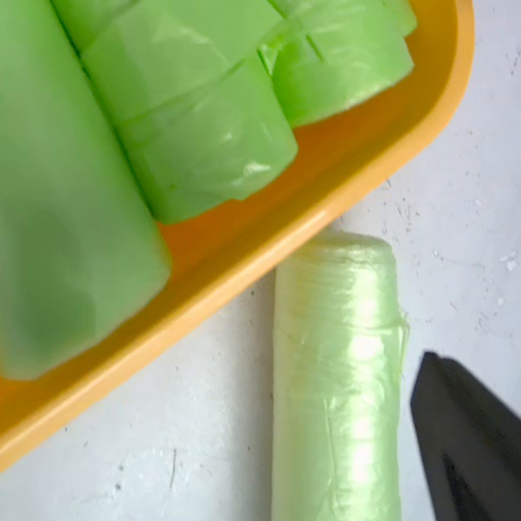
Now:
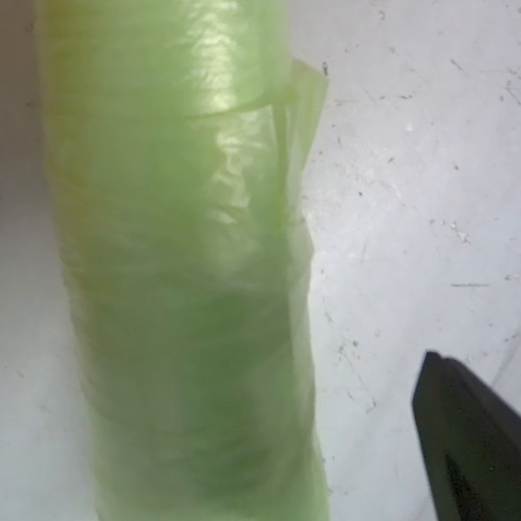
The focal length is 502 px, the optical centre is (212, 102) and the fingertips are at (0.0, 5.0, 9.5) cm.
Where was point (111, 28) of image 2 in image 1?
[322, 283]
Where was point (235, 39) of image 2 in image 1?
[376, 296]
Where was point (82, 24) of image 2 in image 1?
[310, 278]
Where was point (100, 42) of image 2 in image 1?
[316, 288]
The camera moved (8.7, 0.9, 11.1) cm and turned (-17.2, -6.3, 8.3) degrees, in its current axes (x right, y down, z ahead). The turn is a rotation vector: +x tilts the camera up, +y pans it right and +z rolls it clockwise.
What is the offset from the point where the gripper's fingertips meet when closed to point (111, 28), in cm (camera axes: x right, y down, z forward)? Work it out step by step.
In image 1: (322, 283)
Lens distortion: small
With the camera's turn undone = (322, 283) rotated by (17.2, 6.3, -8.3) degrees = (388, 108)
Shift in x = 388 − 111 = 277 px
Pixels from centre = 388 − 212 = 176 px
Depth = (focal length × move right − pixels from centre × move ahead) ÷ shift = (502 × 8.7 − 176 × 11.1) ÷ 277 = (4367.4 − 1953.6) ÷ 277 = 2413.8 ÷ 277 = 8.7 cm
Right of the camera = (x − centre x) × depth ÷ focal length = (111 − 212) × 8.7 ÷ 502 = -1.8 cm
Down from the camera = (y − centre y) × depth ÷ focal length = (28 − 102) × 8.7 ÷ 502 = -1.3 cm
Offset = (right, down, depth) − fingertips = (-1.8, -1.3, 8.7) − (0.0, 5.0, 9.5) = (-1.8, -6.3, -0.8) cm
Would the fingertips close on that exact spot? no
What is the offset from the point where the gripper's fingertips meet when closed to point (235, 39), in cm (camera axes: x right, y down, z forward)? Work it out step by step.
In image 1: (376, 296)
Lens distortion: small
With the camera's turn undone = (376, 296) rotated by (17.2, 6.3, -8.3) degrees = (443, 113)
Shift in x = 443 − 235 = 208 px
Pixels from centre = 443 − 212 = 231 px
Depth = (focal length × move right − pixels from centre × move ahead) ÷ shift = (502 × 8.7 − 231 × 11.1) ÷ 208 = (4367.4 − 2564.1) ÷ 208 = 1803.3 ÷ 208 = 8.7 cm
Right of the camera = (x − centre x) × depth ÷ focal length = (235 − 212) × 8.7 ÷ 502 = 0.4 cm
Down from the camera = (y − centre y) × depth ÷ focal length = (39 − 102) × 8.7 ÷ 502 = -1.1 cm
Offset = (right, down, depth) − fingertips = (0.4, -1.1, 8.7) − (0.0, 5.0, 9.5) = (0.4, -6.1, -0.8) cm
Would the fingertips close on that exact spot? no
